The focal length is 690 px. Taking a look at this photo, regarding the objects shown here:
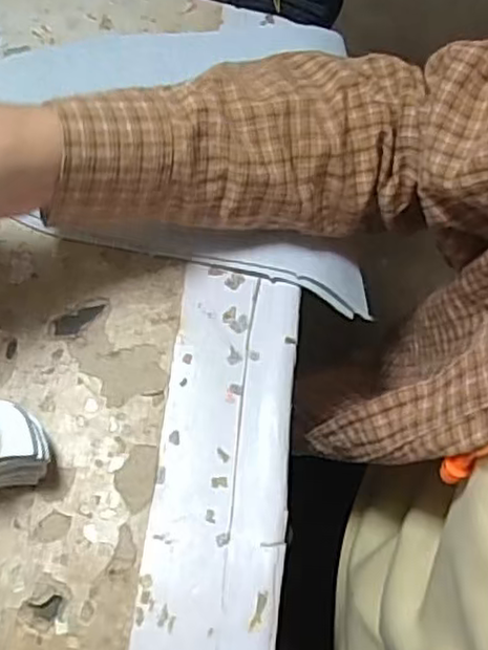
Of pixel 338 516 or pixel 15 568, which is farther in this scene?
pixel 338 516

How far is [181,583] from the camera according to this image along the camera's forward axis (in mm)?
315

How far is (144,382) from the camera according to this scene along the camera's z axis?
0.350 meters

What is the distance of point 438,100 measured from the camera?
0.322 meters

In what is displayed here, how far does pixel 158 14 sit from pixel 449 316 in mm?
274

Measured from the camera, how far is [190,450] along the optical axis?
0.339 meters

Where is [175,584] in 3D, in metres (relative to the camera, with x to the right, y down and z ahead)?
(-0.029, 0.109, 0.315)

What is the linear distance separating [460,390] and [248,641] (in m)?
0.137

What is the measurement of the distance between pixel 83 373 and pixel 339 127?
0.588ft

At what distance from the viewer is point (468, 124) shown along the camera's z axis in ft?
1.061

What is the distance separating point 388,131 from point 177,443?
18.8 centimetres

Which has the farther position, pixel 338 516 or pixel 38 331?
pixel 338 516

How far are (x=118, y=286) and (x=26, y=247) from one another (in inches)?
2.19

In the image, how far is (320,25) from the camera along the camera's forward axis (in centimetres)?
43.8

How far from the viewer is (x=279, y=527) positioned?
1.073ft

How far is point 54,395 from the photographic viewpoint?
1.128ft

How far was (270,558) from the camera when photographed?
321mm

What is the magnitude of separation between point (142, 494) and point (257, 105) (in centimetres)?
19.0

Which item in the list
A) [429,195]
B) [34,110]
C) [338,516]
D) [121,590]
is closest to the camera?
[34,110]

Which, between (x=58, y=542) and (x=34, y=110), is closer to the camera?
(x=34, y=110)

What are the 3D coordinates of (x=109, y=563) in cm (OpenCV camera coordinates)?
(-5.9, 10.2, 31.8)

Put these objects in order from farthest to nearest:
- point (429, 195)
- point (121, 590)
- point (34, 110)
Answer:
point (429, 195) → point (121, 590) → point (34, 110)

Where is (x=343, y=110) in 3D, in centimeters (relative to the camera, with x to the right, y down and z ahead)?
(5.2, -11.1, 34.7)
